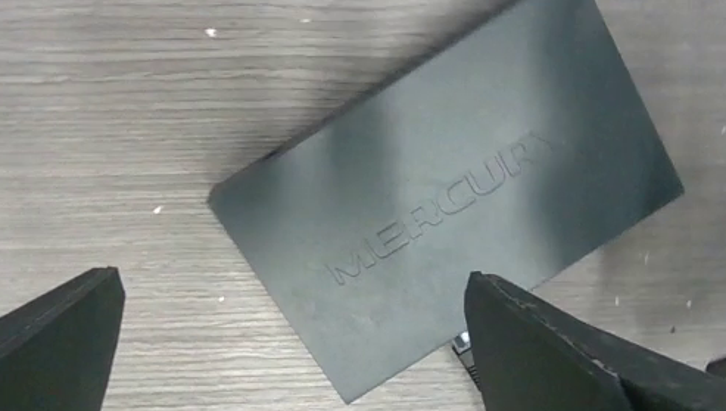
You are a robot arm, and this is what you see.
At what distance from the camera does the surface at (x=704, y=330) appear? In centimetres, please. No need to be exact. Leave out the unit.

31

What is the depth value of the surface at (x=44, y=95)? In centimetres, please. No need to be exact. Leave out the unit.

23

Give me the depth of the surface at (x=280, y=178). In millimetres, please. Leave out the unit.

231

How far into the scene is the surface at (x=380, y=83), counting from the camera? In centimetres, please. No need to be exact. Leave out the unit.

26

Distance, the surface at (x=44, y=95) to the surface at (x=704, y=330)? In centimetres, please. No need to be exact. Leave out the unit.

30

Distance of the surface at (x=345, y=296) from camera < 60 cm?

yes

